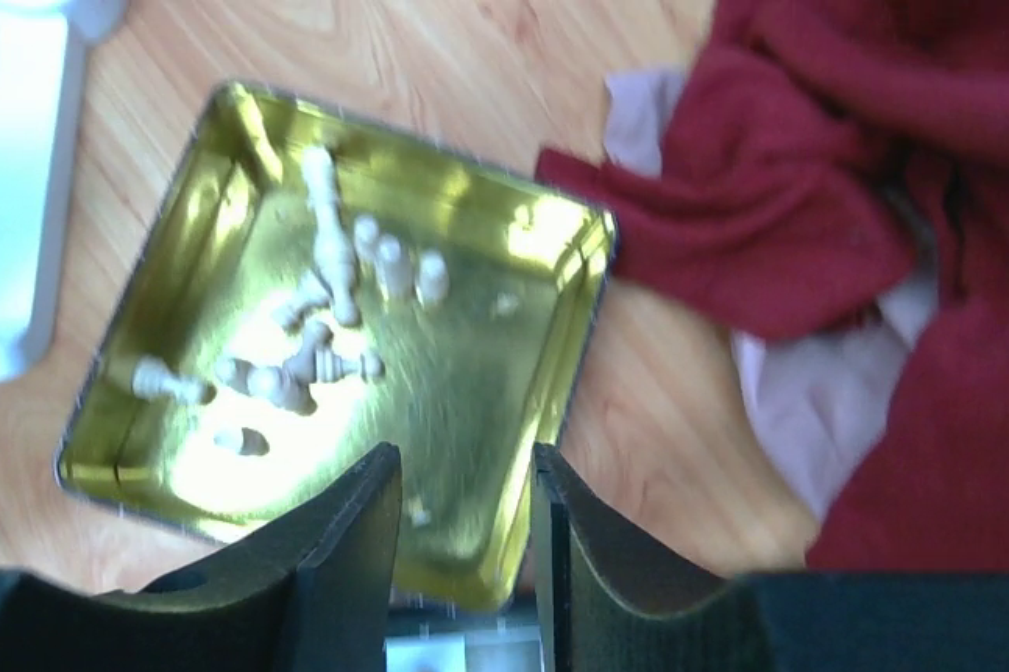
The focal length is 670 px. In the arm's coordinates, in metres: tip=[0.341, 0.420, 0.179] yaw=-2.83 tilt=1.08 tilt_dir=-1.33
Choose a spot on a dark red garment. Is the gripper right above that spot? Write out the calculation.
Dark red garment: at (986, 100)
Spot straight below the gripper: (431, 487)
Offset right in the image ≈ 0.149 m
Offset up in the image ≈ 0.105 m
Image right, in the arm's axes = (cos(yaw), sin(yaw)) = (cos(-2.83), sin(-2.83)) = (-0.952, -0.307)
Image up, in the arm's axes = (-sin(yaw), cos(yaw)) = (0.307, -0.952)
Move = offset right × image right + offset up × image up = 0.149 × (-0.952, -0.307) + 0.105 × (0.307, -0.952) = (-0.110, -0.146) m
Goal = tip + move = (0.341, 0.420) + (-0.110, -0.146) = (0.231, 0.274) m
Length of the move = √((-0.110)² + (-0.146)²) = 0.183 m
Lined up (within 0.02 m)? 0.183 ≥ 0.02, so no
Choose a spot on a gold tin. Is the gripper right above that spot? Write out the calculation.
Gold tin: at (467, 401)
Spot straight below the gripper: (431, 487)
Offset right in the image ≈ 0.015 m
Offset up in the image ≈ 0.038 m
Image right, in the arm's axes = (cos(yaw), sin(yaw)) = (cos(-2.83), sin(-2.83)) = (-0.952, -0.307)
Image up, in the arm's axes = (-sin(yaw), cos(yaw)) = (0.307, -0.952)
Move = offset right × image right + offset up × image up = 0.015 × (-0.952, -0.307) + 0.038 × (0.307, -0.952) = (-0.003, -0.041) m
Goal = tip + move = (0.341, 0.420) + (-0.003, -0.041) = (0.338, 0.379) m
Length of the move = √((-0.003)² + (-0.041)²) = 0.041 m
Lined up (within 0.02 m)? 0.041 ≥ 0.02, so no
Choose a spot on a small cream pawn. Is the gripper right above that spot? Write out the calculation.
Small cream pawn: at (155, 382)
Spot straight below the gripper: (431, 487)
Offset right in the image ≈ -0.115 m
Offset up in the image ≈ 0.040 m
Image right, in the arm's axes = (cos(yaw), sin(yaw)) = (cos(-2.83), sin(-2.83)) = (-0.952, -0.307)
Image up, in the arm's axes = (-sin(yaw), cos(yaw)) = (0.307, -0.952)
Move = offset right × image right + offset up × image up = -0.115 × (-0.952, -0.307) + 0.040 × (0.307, -0.952) = (0.122, -0.003) m
Goal = tip + move = (0.341, 0.420) + (0.122, -0.003) = (0.463, 0.417) m
Length of the move = √(0.122² + (-0.003)²) = 0.122 m
Lined up (within 0.02 m)? 0.122 ≥ 0.02, so no
